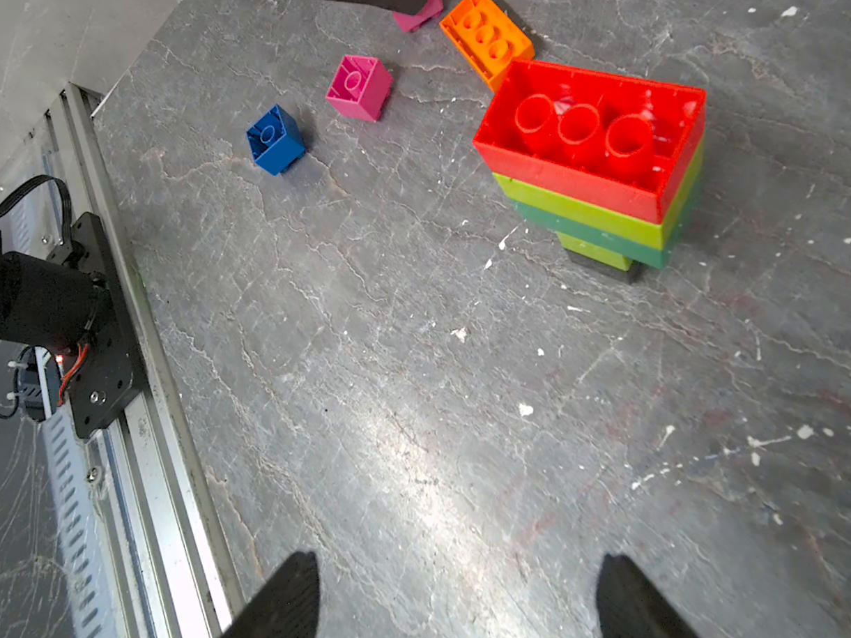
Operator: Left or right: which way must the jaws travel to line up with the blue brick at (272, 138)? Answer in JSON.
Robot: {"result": "left"}
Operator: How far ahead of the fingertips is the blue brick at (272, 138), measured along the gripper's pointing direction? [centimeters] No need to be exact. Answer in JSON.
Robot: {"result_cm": 28}
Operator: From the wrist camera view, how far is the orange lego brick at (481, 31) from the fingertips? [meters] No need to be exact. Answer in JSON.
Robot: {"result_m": 0.28}
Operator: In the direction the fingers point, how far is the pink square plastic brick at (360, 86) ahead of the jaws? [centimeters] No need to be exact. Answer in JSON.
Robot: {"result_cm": 27}
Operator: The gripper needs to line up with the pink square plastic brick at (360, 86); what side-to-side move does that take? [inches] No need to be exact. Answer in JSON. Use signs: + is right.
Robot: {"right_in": -3}
